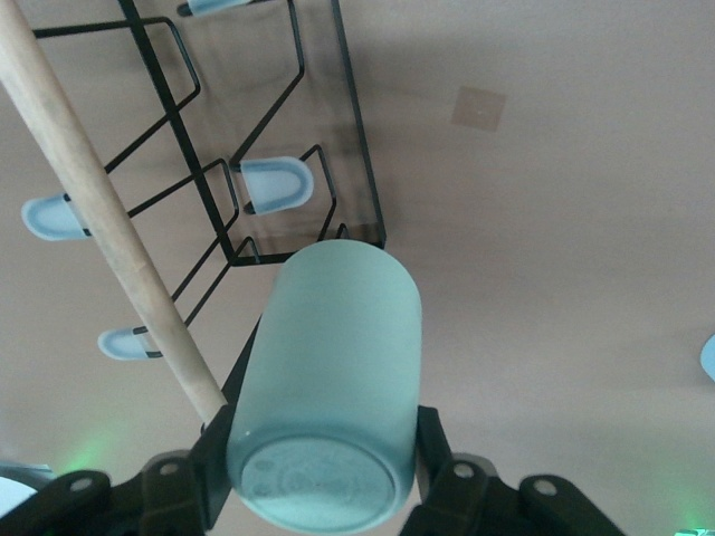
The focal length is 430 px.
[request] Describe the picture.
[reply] A black gripper holds a pale blue-green cup beside a light wooden rod, with a black wire rack with pale blue tips on a plain beige-grey surface behind them.
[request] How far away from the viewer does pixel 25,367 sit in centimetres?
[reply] 48.7 cm.
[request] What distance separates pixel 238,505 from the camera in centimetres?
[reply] 55.8 cm.
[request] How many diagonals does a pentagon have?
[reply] A pentagon has five diagonals.
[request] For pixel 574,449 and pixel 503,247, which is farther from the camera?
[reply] Pixel 574,449.
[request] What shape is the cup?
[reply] The cup is roughly cylindrical with rounded edges at its base.
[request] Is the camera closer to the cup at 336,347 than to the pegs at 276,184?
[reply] Yes.
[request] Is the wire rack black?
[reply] Yes, the wire rack is black.
